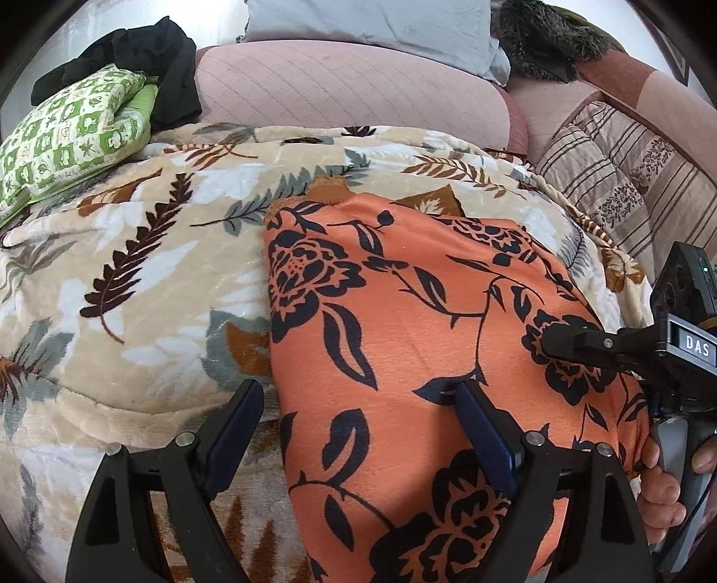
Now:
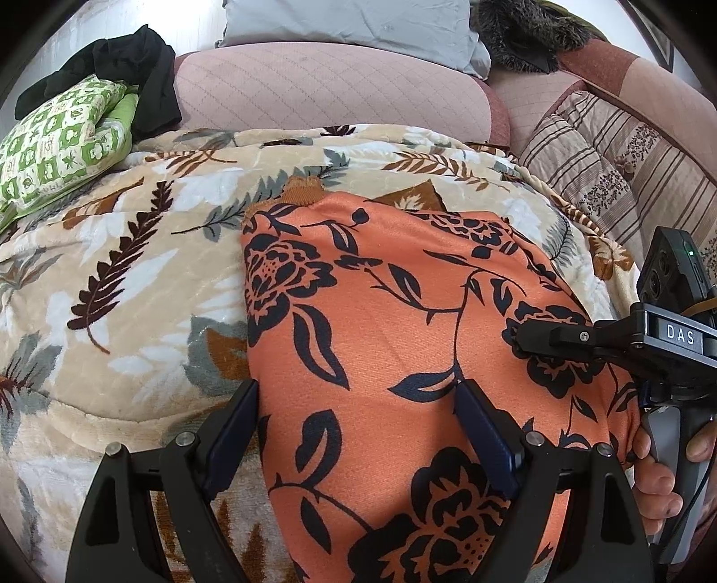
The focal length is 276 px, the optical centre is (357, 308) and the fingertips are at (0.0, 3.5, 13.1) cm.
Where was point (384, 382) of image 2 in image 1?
[410, 384]
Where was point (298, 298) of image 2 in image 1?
[328, 296]
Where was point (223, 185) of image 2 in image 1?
[244, 180]
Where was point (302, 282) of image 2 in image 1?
[331, 281]
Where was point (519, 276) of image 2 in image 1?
[538, 284]
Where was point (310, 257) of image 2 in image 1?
[338, 257]
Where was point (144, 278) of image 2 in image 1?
[162, 269]
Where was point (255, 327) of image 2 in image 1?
[281, 323]
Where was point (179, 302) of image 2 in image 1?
[198, 295]
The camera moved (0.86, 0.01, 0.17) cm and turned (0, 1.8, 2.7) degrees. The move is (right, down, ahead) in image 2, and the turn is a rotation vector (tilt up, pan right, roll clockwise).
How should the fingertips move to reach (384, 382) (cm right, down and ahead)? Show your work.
Match in image 1: (410, 384)
Lens distortion: too large to triangulate
Depth by eye ≈ 9.8 cm
Right of the camera = (x − centre x) × depth / focal length = (384 − 357) × 9.8 / 276 = 1.0 cm
Down from the camera = (y − centre y) × depth / focal length = (382 − 308) × 9.8 / 276 = 2.6 cm
From the fingertips = (right, down, depth) − fingertips = (1.0, 2.6, 9.8) − (0.0, 3.5, 13.1) = (1.0, -0.9, -3.3) cm
Is that point where the fingertips would close? maybe
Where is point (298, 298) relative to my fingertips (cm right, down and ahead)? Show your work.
Match in image 1: (328, 296)
Lens distortion: small
Corrected for the turn = (328, 296) rotated by (0, -1.8, -2.7) degrees = (319, 298)
Disparity in x = 319 − 298 = 21 px
Pixels from centre = 319 − 357 = -38 px
Depth = (focal length × move right − pixels from centre × move ahead) / disparity = (276 × 0.86 − (-38) × 0.17) / 21 = (237.36 − (-6.46)) / 21 = 243.82 / 21 = 11.6 cm
Right of the camera = (x − centre x) × depth / focal length = (298 − 357) × 11.6 / 276 = -2.5 cm
Down from the camera = (y − centre y) × depth / focal length = (298 − 308) × 11.6 / 276 = -0.4 cm
From the fingertips = (right, down, depth) − fingertips = (-2.5, -0.4, 11.6) − (0.0, 3.5, 13.1) = (-2.5, -3.9, -1.5) cm
Is that point where the fingertips would close? no
